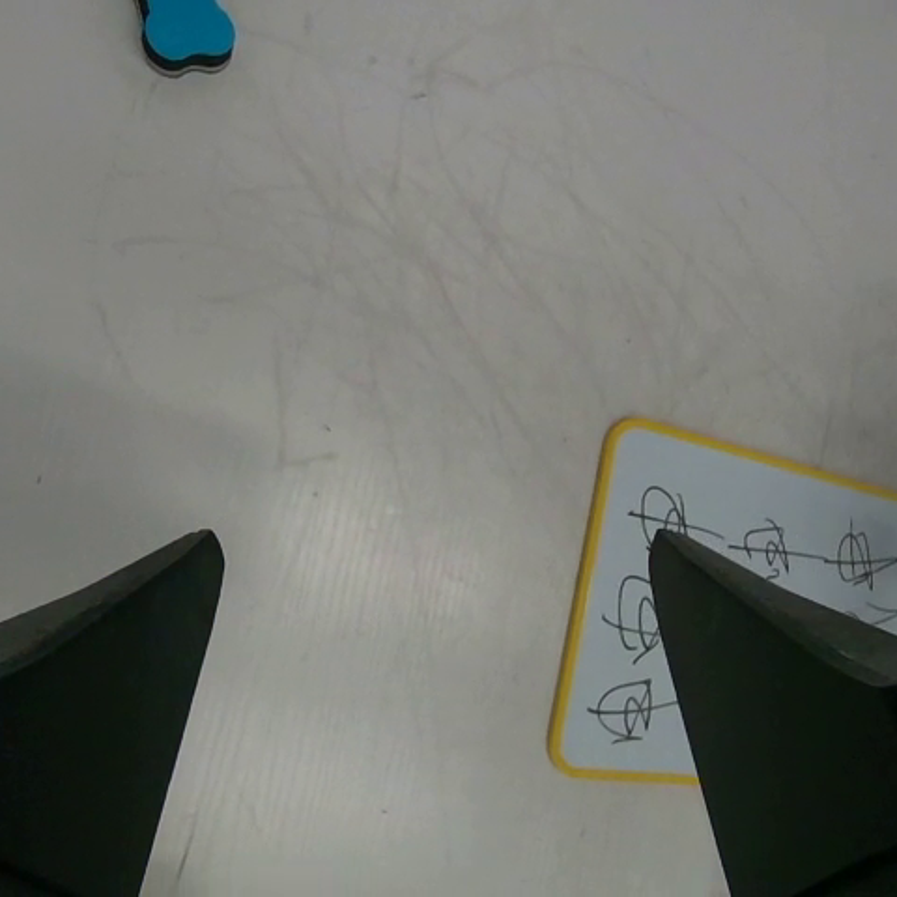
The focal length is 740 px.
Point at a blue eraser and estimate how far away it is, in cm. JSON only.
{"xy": [189, 36], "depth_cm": 32.1}
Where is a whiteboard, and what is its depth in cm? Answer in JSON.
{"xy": [845, 542], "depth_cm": 50.0}
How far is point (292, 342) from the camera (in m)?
0.36
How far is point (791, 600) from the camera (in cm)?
10.7
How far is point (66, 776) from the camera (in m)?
0.09
